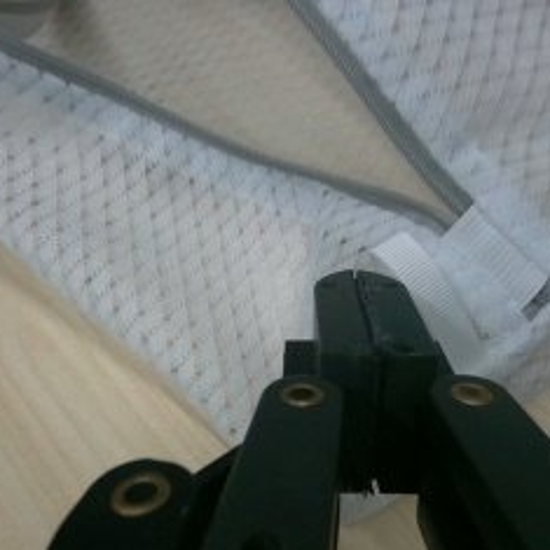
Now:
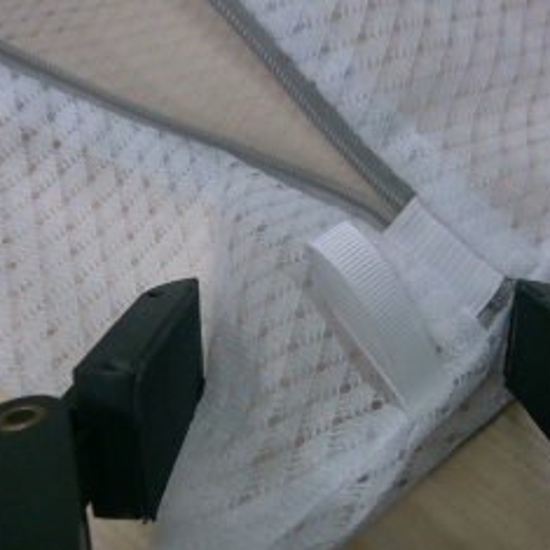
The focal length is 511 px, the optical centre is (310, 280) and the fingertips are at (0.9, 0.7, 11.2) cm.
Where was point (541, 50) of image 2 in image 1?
out of view
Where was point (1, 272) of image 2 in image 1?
[155, 277]
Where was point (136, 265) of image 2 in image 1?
[250, 275]
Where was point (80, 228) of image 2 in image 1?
[208, 245]
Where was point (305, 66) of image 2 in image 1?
[388, 89]
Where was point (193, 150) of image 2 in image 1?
[294, 183]
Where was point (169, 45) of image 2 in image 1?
[283, 95]
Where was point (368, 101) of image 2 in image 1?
[439, 121]
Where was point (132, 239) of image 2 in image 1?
[246, 254]
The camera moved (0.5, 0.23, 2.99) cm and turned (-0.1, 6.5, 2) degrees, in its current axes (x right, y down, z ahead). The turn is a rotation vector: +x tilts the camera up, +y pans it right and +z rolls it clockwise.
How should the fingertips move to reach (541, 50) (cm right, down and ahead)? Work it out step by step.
In image 1: out of view, so can't triangulate
Depth by eye ≈ 13.5 cm
Right of the camera = (x − centre x) × depth ÷ focal length = (541 − 310) × 13.5 ÷ 511 = 6.1 cm
Down from the camera = (y − centre y) × depth ÷ focal length = (50 − 280) × 13.5 ÷ 511 = -6.1 cm
From the fingertips = (right, down, depth) − fingertips = (6.1, -6.1, 13.5) − (0.9, 0.7, 11.2) = (5.2, -6.8, 2.3) cm
Would closing now pinch that exact spot? no
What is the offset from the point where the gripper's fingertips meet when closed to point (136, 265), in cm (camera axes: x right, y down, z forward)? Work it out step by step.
In image 1: (250, 275)
Lens distortion: small
With the camera's turn undone = (250, 275) rotated by (0.1, -6.5, -2) degrees = (190, 277)
Shift in x = 190 − 136 = 54 px
Pixels from centre = 190 − 310 = -120 px
Depth = (focal length × move right − pixels from centre × move ahead) ÷ shift = (511 × 0.5 − (-120) × 2.99) ÷ 54 = (255.5 − (-358.8)) ÷ 54 = 614.3 ÷ 54 = 11.4 cm
Right of the camera = (x − centre x) × depth ÷ focal length = (136 − 310) × 11.4 ÷ 511 = -3.9 cm
Down from the camera = (y − centre y) × depth ÷ focal length = (265 − 280) × 11.4 ÷ 511 = -0.3 cm
From the fingertips = (right, down, depth) − fingertips = (-3.9, -0.3, 11.4) − (0.9, 0.7, 11.2) = (-4.8, -1.0, 0.2) cm
Would closing now pinch that exact spot? maybe
